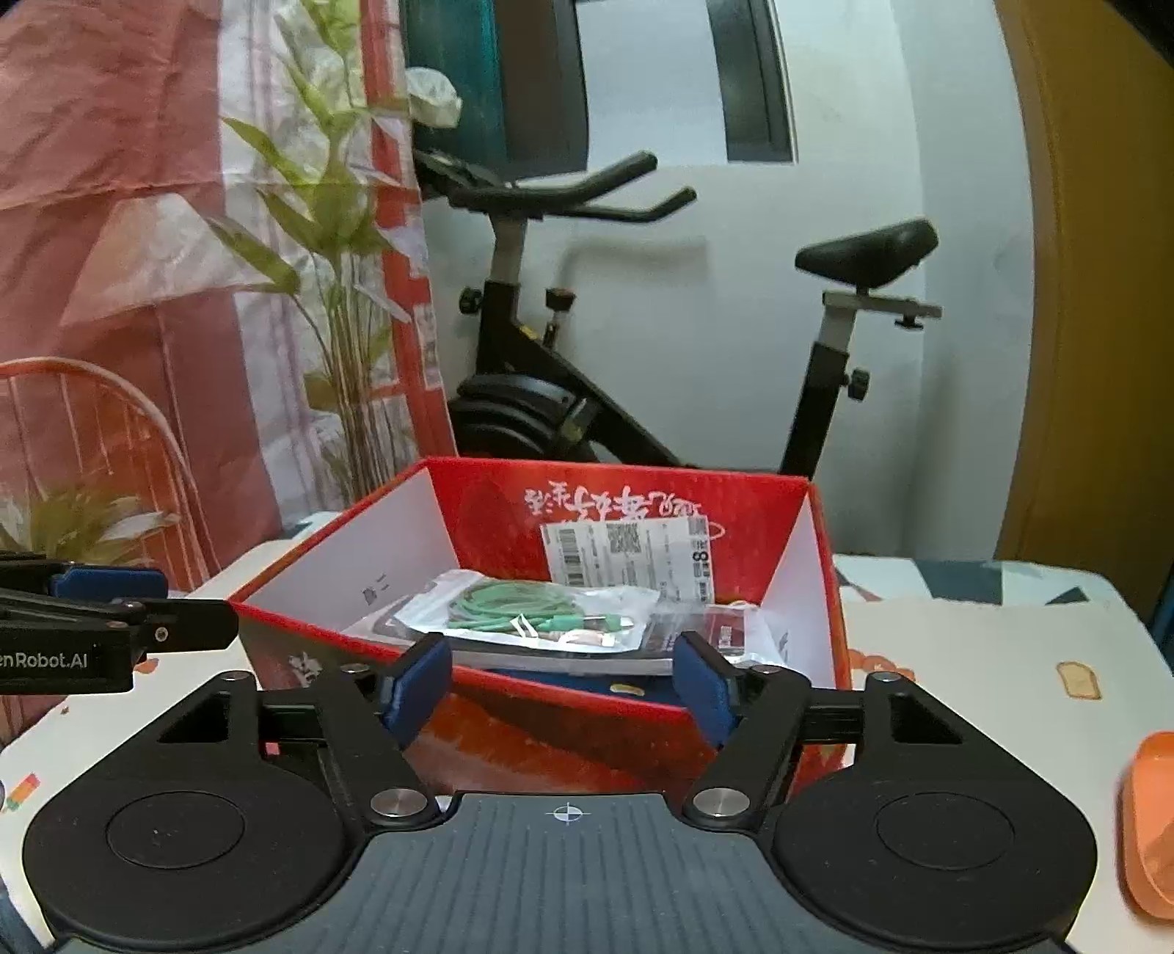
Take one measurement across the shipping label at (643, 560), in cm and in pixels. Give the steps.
Physical span ≈ 12.6 cm
Opposite edges: (548, 566), (711, 557)
Span in pixels = √((711 - 548)² + (566 - 557)²) = 163 px
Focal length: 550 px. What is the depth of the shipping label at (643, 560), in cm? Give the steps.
Depth = focal length × physical span / span in pixels = 550 × 12.6 / 163 = 42.5 cm
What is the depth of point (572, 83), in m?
1.039
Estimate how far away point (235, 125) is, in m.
0.429
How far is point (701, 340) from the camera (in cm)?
108.5
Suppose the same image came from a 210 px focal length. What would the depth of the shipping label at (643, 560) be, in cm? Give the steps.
Depth = focal length × physical span / span in pixels = 210 × 12.6 / 163 = 16.2 cm
